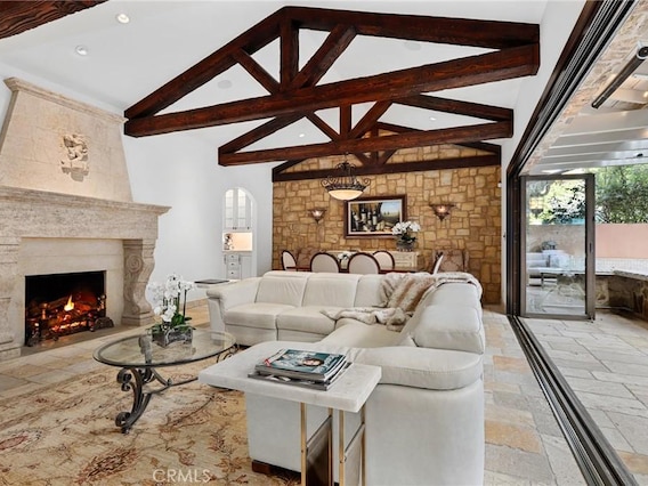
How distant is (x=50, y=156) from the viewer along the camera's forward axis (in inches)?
162

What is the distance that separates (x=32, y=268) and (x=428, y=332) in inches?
178

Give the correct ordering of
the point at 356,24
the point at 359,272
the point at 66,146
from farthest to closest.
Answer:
the point at 359,272 > the point at 66,146 > the point at 356,24

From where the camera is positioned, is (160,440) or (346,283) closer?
(160,440)

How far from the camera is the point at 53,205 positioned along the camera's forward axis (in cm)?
402

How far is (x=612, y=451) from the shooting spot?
189 cm

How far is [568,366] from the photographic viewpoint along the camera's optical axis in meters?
3.19

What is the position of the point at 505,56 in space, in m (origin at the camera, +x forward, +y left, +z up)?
(3.02, -1.61, 1.65)

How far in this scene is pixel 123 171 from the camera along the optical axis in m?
4.96

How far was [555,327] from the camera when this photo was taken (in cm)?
458

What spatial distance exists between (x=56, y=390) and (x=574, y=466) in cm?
357

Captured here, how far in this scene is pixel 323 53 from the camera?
3.65m

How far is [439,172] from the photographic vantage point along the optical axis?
280 inches

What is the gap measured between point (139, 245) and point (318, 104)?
10.6 feet

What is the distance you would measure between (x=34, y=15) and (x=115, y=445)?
2309mm

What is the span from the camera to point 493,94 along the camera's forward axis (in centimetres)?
440

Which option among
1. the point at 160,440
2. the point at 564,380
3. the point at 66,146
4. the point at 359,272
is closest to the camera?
the point at 160,440

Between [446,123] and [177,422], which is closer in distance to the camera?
[177,422]

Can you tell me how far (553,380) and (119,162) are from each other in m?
5.64

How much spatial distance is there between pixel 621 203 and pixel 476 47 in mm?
5079

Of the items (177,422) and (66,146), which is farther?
(66,146)

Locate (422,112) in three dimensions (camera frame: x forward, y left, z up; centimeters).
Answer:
(584, -168, 221)

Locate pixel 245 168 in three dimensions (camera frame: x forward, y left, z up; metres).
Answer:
(7.78, 1.71, 1.65)
